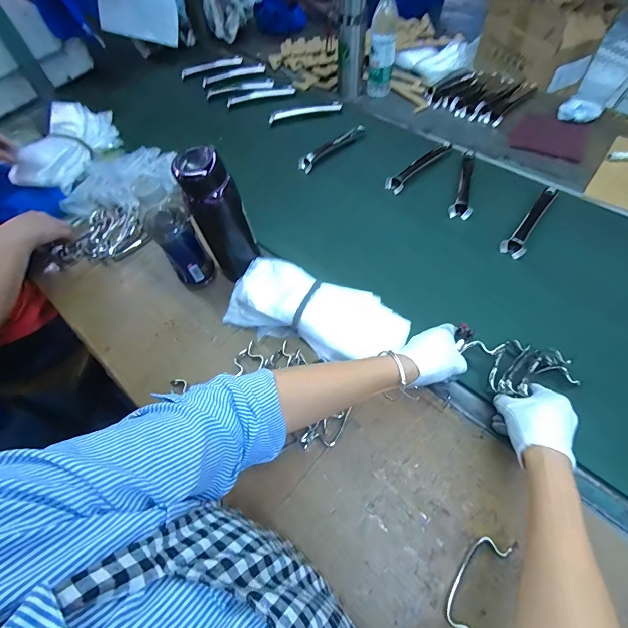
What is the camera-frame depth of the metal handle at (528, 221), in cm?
65.2
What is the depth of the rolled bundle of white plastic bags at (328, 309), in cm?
56.2
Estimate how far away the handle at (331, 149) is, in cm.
81.4
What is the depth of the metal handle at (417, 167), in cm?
76.2
